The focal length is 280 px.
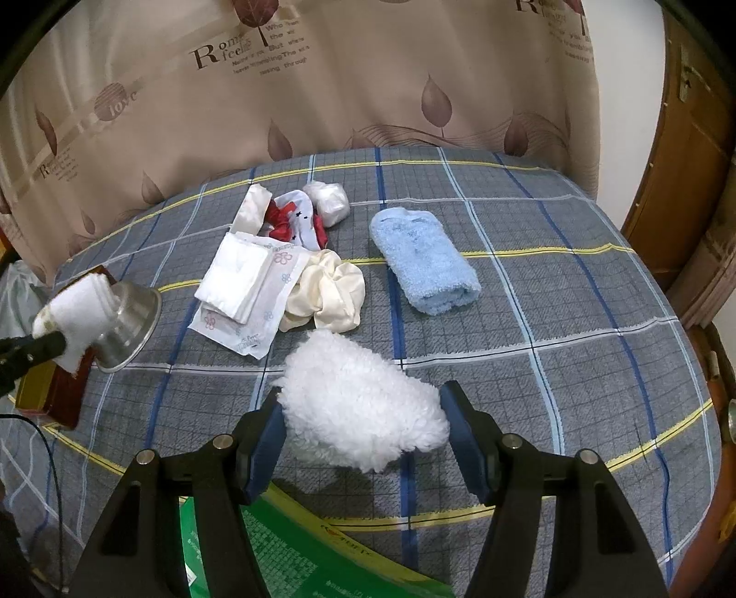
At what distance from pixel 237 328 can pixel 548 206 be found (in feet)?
1.290

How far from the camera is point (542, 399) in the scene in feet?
0.549

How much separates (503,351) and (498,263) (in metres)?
0.100

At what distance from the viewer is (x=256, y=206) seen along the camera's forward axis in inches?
10.15

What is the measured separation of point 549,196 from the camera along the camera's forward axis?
1.060ft

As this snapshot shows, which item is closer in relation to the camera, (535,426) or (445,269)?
(535,426)

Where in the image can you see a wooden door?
(681, 138)

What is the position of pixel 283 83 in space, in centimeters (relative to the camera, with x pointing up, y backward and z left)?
(34.7, -31.3, 12.6)

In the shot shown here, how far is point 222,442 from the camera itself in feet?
0.236

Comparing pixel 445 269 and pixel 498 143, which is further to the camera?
pixel 498 143

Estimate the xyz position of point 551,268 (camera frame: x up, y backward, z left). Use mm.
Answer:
(45, -243, -189)

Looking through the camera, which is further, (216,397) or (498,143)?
(498,143)

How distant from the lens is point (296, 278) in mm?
215

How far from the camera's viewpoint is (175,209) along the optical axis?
1.358ft

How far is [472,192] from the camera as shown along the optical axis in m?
0.338

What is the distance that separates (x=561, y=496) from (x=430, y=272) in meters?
0.177

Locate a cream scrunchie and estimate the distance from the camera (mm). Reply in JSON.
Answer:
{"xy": [328, 292], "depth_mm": 204}

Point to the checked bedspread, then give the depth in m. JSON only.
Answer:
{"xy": [551, 322], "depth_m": 0.207}

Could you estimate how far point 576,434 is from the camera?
5.73 inches

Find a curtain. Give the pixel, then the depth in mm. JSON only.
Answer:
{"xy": [321, 91], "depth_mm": 335}

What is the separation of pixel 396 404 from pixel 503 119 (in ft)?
1.678

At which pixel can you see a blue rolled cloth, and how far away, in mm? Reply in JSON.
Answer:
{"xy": [425, 262], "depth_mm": 217}
